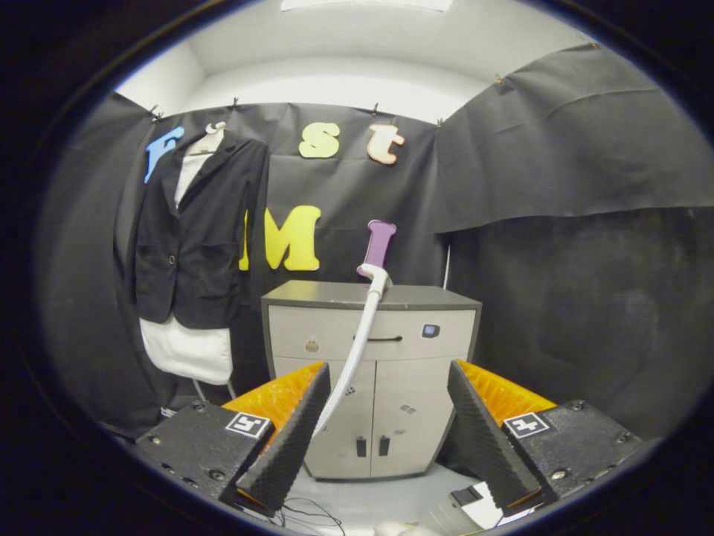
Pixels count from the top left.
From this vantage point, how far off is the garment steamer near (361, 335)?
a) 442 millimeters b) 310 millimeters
a
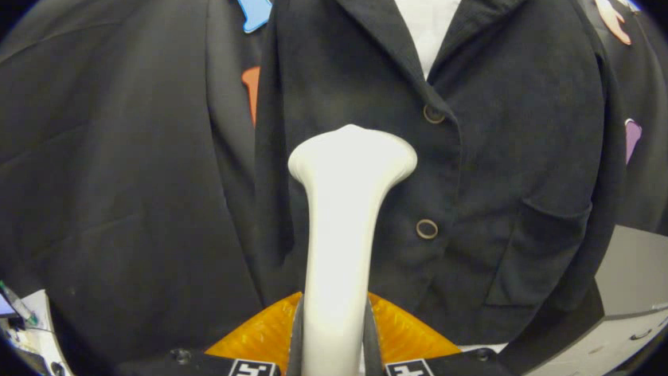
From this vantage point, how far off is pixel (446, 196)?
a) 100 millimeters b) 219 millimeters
b
